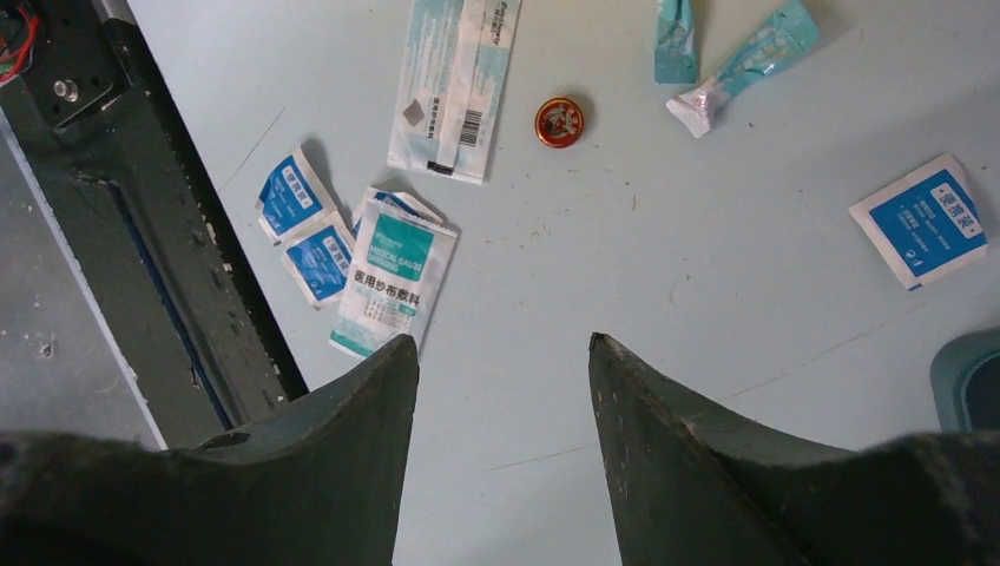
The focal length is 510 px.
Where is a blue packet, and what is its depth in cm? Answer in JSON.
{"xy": [785, 35], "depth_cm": 23.3}
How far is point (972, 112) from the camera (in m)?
0.230
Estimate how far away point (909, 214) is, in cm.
23.8
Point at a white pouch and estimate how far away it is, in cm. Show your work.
Position in the image: (405, 247)
Edges: (349, 272), (435, 299)
Span in pixels = √((435 - 349)² + (299 - 272)²) = 90 px
Real span ≈ 5.7 cm
Distance = focal length × real span / span in pixels = 510 × 5.7 / 90 = 32.3 cm
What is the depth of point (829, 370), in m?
0.265
